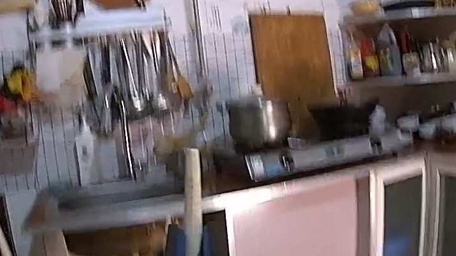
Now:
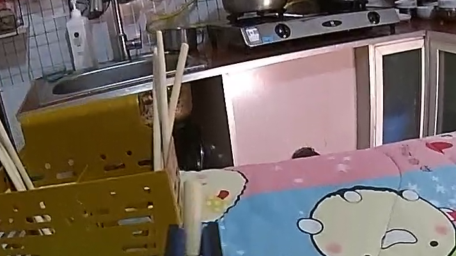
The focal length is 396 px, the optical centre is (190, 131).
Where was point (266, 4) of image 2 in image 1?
[271, 134]
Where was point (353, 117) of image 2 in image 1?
[353, 242]
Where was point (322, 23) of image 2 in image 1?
[325, 150]
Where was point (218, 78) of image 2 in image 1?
[221, 212]
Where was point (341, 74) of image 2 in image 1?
[343, 203]
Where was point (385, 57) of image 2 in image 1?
[387, 186]
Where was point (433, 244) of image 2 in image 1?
out of view
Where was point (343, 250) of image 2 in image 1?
out of view
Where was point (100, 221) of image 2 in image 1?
out of view
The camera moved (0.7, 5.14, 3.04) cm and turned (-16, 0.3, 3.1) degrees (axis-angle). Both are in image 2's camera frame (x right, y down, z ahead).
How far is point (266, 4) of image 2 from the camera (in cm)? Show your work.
Same point in image 1: (271, 134)
Lens distortion: too large to triangulate
Depth by eye ≈ 131.8 cm
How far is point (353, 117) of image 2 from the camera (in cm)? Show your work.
Same point in image 1: (353, 242)
Lens distortion: too large to triangulate
Depth by eye ≈ 144.5 cm
